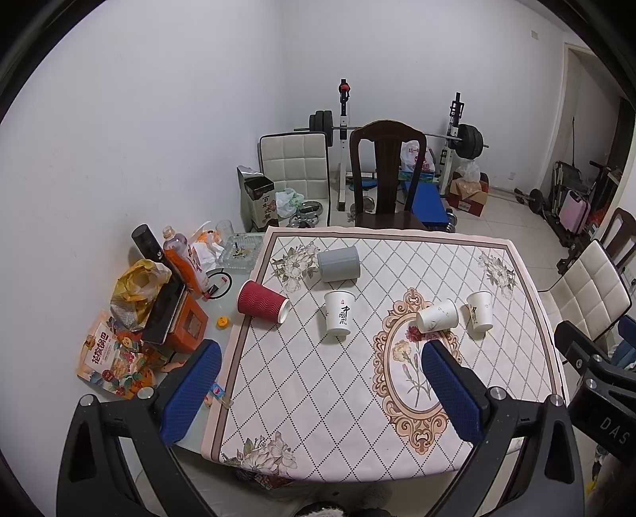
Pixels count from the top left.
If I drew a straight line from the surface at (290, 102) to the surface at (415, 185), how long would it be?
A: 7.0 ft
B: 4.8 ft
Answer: B
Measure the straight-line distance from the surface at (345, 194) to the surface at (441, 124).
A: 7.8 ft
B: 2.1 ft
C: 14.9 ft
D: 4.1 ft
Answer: D
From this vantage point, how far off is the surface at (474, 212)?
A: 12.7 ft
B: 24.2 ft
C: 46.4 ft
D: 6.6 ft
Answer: D
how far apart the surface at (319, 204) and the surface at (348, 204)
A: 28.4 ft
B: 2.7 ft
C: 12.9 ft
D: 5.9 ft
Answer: B
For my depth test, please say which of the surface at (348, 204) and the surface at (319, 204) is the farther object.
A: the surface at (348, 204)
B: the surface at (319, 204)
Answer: A
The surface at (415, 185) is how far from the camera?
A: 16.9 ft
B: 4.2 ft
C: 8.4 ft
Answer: B
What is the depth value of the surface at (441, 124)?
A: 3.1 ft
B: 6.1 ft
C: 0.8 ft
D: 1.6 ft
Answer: B
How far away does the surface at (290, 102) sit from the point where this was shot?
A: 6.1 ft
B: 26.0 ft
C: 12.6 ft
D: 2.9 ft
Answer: A
